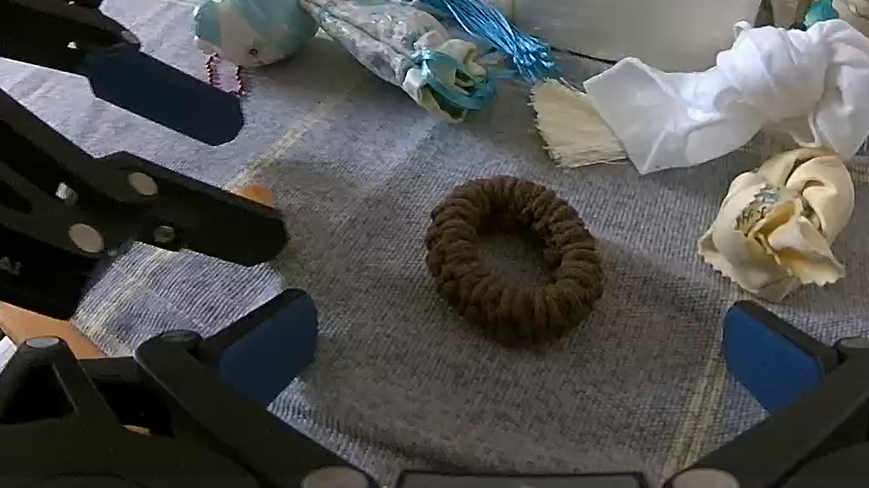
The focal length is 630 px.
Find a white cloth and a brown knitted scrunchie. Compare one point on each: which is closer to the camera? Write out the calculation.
White cloth: at (818, 83), depth ≈ 16.5 cm
Brown knitted scrunchie: at (518, 315), depth ≈ 14.4 cm
Depths: 14.4 < 16.5
Answer: brown knitted scrunchie
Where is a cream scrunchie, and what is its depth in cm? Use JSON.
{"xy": [780, 219], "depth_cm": 15.4}
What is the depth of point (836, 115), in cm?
16.5
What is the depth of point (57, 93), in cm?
23.4
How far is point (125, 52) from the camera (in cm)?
16.0
